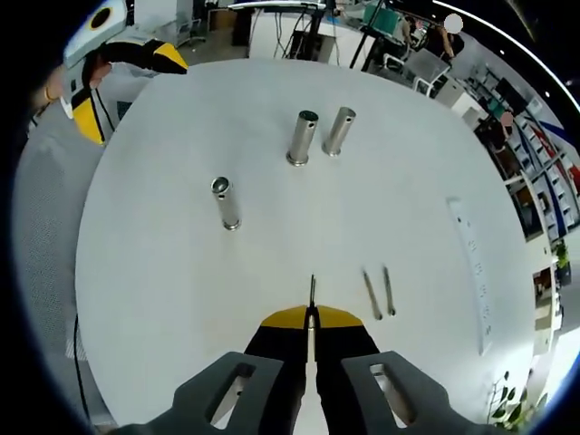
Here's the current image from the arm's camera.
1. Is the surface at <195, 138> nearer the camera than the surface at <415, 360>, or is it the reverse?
Between the surface at <195, 138> and the surface at <415, 360>, the one that comes first in depth is the surface at <415, 360>.
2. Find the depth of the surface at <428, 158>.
Along the camera's viewing axis, the surface at <428, 158> is 29.6 cm out.
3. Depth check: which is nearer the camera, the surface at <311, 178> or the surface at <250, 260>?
Of the surface at <311, 178> and the surface at <250, 260>, the one in front from the camera's view is the surface at <250, 260>.
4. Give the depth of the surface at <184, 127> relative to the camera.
Along the camera's viewing axis, the surface at <184, 127> is 21.3 cm out.
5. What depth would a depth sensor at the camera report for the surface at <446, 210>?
The estimated depth of the surface at <446, 210> from the camera is 25.0 cm.
